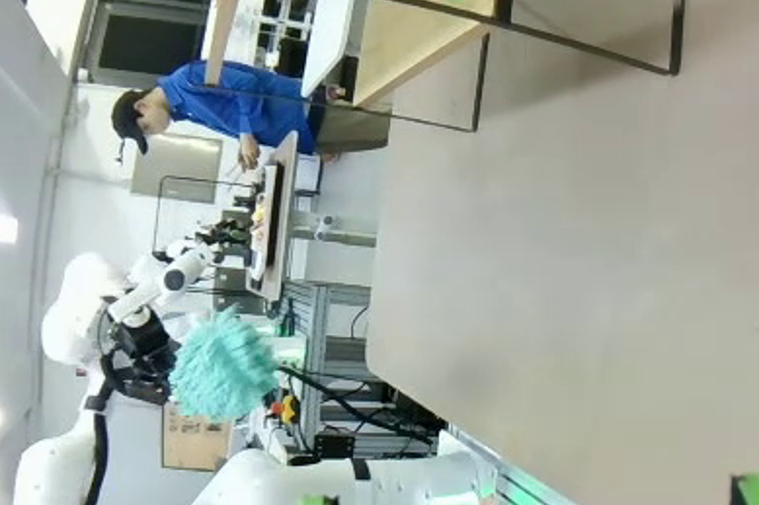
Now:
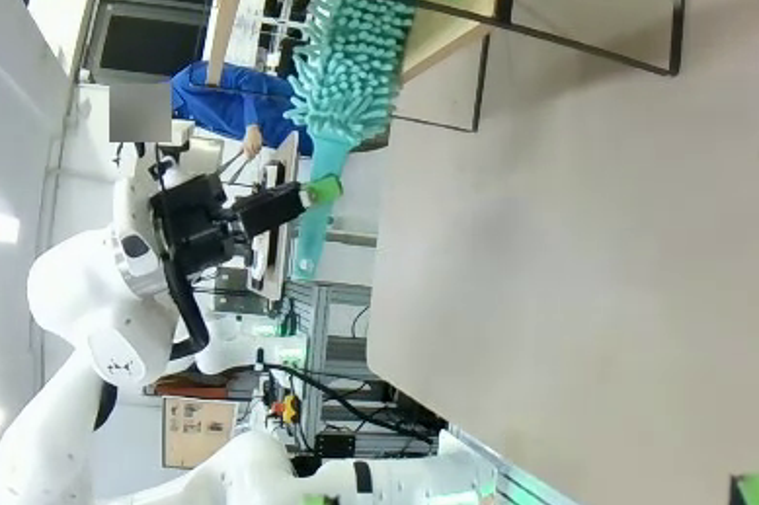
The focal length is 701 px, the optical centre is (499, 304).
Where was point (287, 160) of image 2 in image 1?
[286, 160]
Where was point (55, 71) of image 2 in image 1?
[54, 71]
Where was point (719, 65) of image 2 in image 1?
[718, 64]
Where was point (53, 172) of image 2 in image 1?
[52, 172]
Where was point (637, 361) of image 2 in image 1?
[636, 362]
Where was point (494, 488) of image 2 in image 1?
[494, 489]
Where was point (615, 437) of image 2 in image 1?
[615, 438]
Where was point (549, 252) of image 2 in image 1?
[548, 252]
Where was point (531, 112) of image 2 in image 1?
[530, 112]
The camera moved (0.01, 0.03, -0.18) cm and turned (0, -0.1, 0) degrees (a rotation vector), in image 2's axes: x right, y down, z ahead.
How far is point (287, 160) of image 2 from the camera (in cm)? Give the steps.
Match in image 1: (286, 160)
Lens distortion: too large to triangulate
Depth by eye ≈ 231.0 cm
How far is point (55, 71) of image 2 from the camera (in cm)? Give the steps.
Match in image 1: (54, 71)
Lens distortion: too large to triangulate
Depth by eye ≈ 456.6 cm
